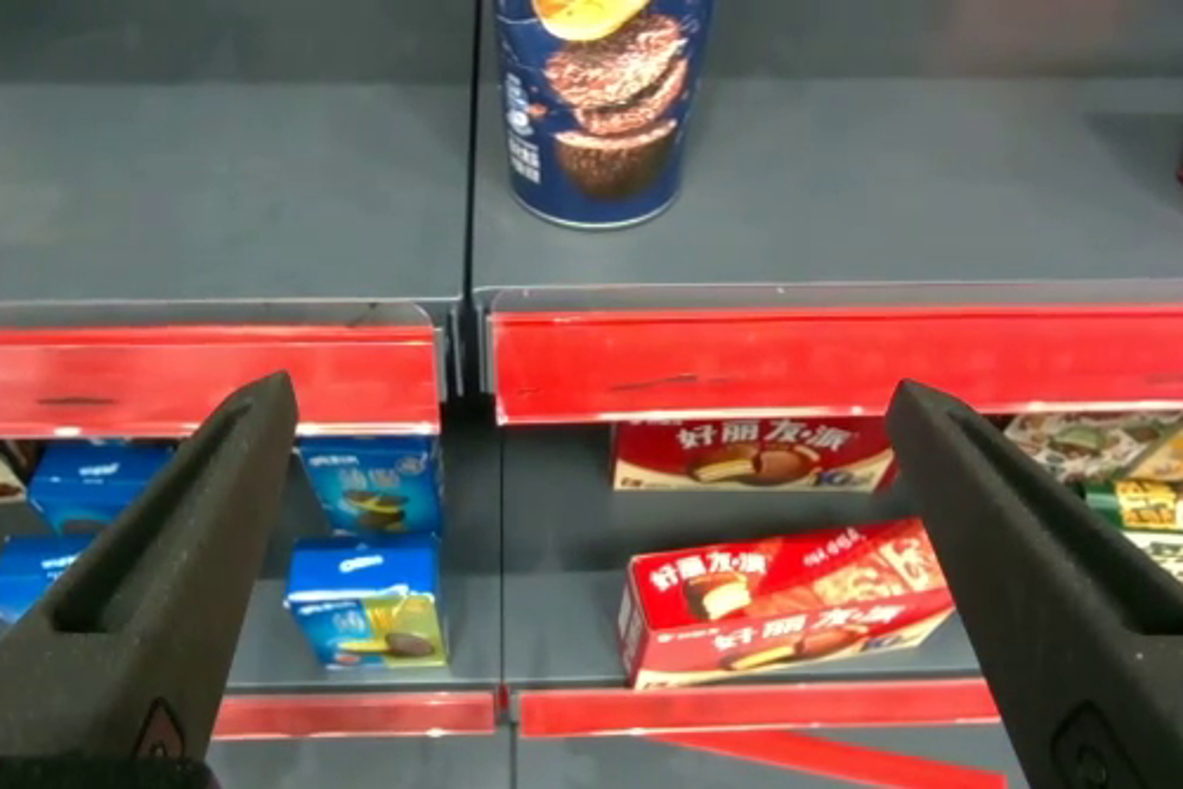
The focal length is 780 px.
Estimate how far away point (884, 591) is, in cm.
50.2
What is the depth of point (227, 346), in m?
0.26
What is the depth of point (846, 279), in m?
0.27
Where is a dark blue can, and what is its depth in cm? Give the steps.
Pixel: (603, 105)
Edge pixels: (506, 114), (688, 114)
Apparent size = 688 - 506 = 182 px
True size ≈ 6.1 cm
Distance = focal length × true size / apparent size = 780 × 6.1 / 182 = 26.1 cm
